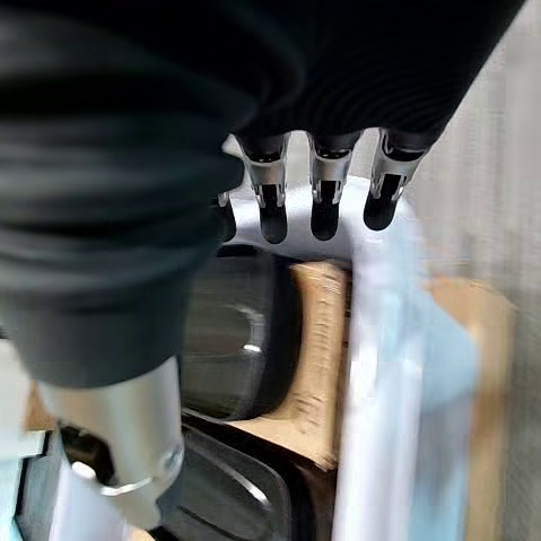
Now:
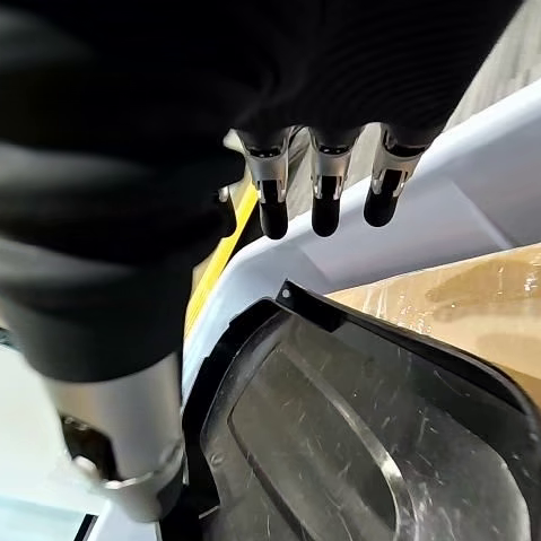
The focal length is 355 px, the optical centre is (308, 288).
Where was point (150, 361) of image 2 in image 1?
on the gripper
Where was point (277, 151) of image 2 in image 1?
on the gripper
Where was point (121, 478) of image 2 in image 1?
on the gripper
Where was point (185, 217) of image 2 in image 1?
on the gripper
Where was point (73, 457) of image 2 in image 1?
on the gripper
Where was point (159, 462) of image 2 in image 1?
on the gripper
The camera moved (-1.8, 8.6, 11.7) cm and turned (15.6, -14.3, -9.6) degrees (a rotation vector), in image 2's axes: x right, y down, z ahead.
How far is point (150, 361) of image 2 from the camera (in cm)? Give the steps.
Match in image 1: it moves with the camera, so can't triangulate
Depth by eye ≈ 6.8 cm
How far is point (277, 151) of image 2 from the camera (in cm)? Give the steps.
Match in image 1: it moves with the camera, so can't triangulate
Depth by eye ≈ 13.9 cm
